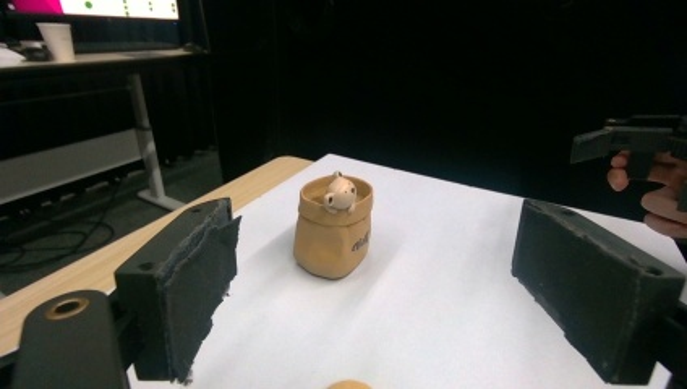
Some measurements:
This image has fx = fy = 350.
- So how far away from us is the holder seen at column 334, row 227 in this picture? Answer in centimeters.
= 32.0
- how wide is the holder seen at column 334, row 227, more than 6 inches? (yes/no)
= No.
